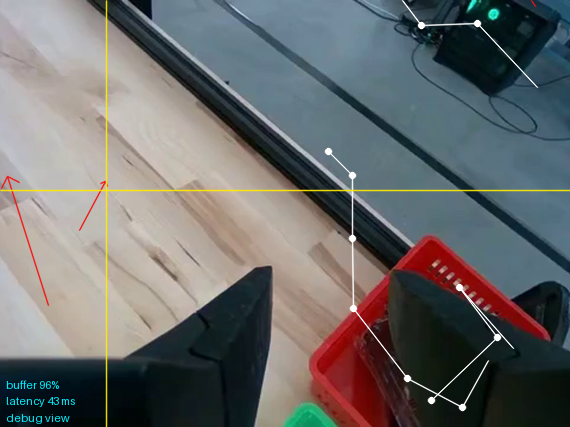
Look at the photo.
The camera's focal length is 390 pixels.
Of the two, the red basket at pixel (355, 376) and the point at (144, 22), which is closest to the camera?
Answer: The red basket at pixel (355, 376).
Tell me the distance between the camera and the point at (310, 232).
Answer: Around 34.8cm.
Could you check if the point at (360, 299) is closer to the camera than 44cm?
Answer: Yes.
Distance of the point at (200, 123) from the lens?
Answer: Around 39.7cm.
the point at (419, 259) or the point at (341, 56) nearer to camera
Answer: The point at (419, 259).
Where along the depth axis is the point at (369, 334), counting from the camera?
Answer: Around 29.5cm.
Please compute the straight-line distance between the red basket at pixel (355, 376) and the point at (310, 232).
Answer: Around 12.7cm.
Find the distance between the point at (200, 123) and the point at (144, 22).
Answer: Around 16.6cm.
